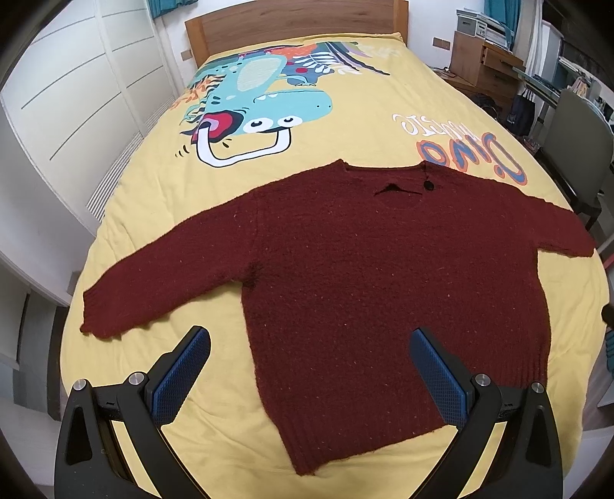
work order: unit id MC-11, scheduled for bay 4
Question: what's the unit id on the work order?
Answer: MC-11

Question: Please tell me the depth of pixel (320, 416) as seen from the camera. No need to be exact.
Answer: 246 mm

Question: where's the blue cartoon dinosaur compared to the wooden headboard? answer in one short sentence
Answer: the blue cartoon dinosaur is on the bedding just in front of the wooden headboard.

Question: Less than 570 mm from the camera: is that where pixel (320, 402) is? Answer yes or no.
Answer: yes

Question: Tell me the distance from the viewpoint to the bed located at (345, 127). No need to be exact.
Answer: 527 mm

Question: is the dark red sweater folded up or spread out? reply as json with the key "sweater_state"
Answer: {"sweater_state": "spread out"}

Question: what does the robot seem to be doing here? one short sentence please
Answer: it seems to be handling a piece of clothing laid out on a bed, maybe to fold it.

Question: Tell me how far into the scene pixel (300, 455) sits, measured from the camera. No need to be exact.
Answer: 219 mm

